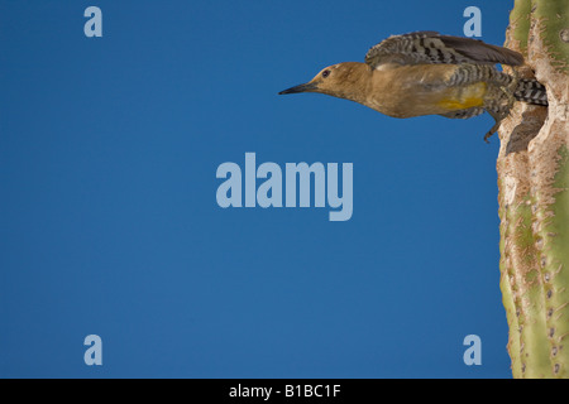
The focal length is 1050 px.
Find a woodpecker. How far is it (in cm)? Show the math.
Position in the image: (429, 78)
Edges: (282, 91), (543, 86)
Size in pixels = sqrt((543 - 282)^2 + (91 - 86)^2) = 261 px
Actual size ≈ 21.5 cm
Distance from the camera = focal length * actual size / size in pixels = 1050 * 21.5 / 261 = 86.5 cm
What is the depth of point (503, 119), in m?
0.885
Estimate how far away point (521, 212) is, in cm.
82.8
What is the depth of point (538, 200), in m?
0.800
